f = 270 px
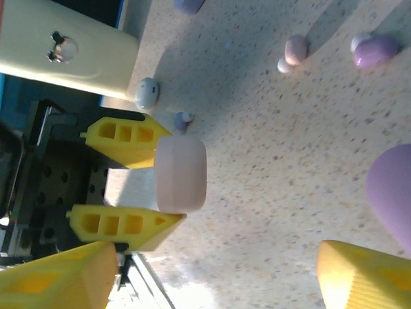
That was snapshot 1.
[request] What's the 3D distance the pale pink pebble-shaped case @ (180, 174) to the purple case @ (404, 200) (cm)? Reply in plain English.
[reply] 10.3 cm
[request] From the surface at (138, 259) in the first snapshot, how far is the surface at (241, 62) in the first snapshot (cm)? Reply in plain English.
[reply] It's about 29.6 cm.
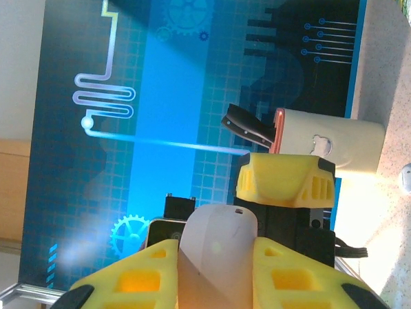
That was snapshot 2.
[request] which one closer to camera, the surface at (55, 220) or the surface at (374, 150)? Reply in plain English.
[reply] The surface at (374, 150) is in front.
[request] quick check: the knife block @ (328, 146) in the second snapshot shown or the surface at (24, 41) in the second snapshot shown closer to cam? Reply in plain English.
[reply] The knife block @ (328, 146) in the second snapshot shown is in front.
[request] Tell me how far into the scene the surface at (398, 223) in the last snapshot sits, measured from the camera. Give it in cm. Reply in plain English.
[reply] Looks like 43.7 cm.
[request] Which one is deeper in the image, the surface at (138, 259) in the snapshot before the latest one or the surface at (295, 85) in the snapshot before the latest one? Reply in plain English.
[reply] The surface at (138, 259) in the snapshot before the latest one is further.
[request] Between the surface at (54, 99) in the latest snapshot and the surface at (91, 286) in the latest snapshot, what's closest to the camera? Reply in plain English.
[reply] The surface at (91, 286) in the latest snapshot is the nearer one.
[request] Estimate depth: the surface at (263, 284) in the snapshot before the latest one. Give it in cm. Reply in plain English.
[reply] Roughly 20.1 cm.
